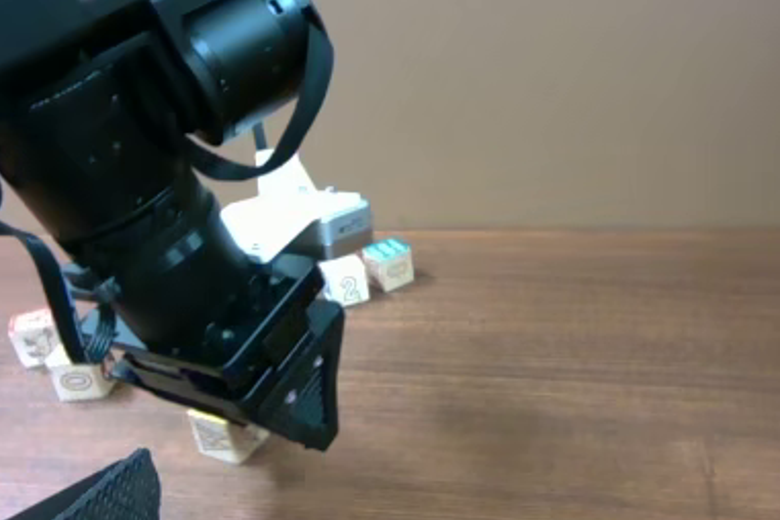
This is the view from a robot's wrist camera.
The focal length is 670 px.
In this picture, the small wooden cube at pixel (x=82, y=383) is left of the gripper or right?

left

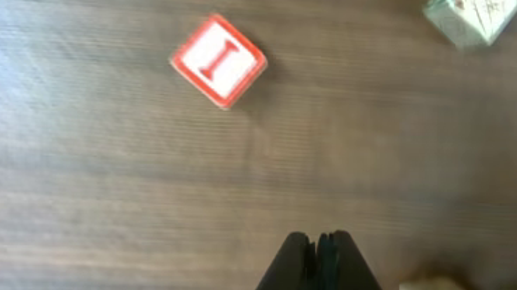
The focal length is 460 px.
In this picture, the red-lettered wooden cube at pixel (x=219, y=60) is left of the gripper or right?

left

